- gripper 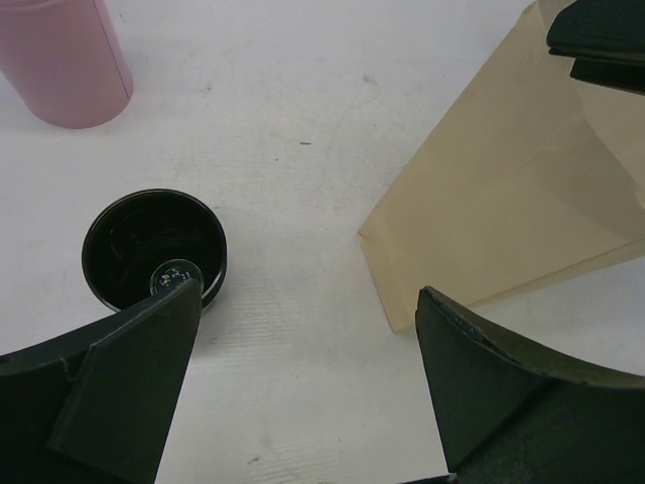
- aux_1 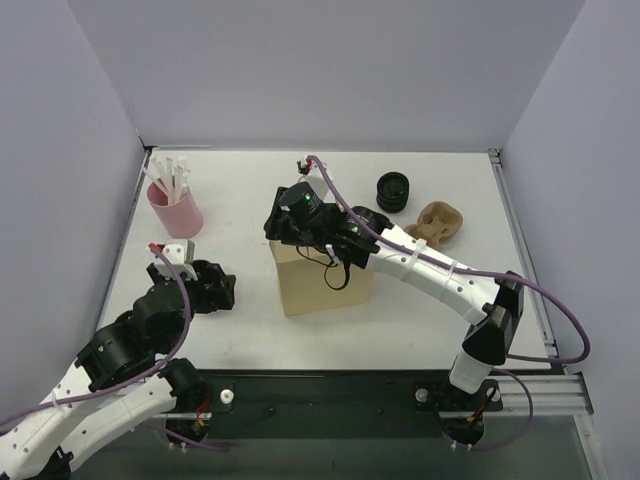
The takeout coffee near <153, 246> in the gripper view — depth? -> 32 centimetres.
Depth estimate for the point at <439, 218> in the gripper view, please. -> It's 27 centimetres away.
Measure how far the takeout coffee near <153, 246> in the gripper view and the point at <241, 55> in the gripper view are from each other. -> Best guess: 27 centimetres.
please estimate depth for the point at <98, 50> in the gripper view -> It's 34 centimetres away.
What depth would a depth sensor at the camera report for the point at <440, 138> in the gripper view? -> I'd say 25 centimetres.
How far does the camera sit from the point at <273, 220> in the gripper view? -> Its depth is about 41 centimetres.
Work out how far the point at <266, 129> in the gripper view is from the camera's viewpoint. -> Around 44 centimetres.
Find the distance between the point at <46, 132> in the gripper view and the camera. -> Its depth is about 39 centimetres.
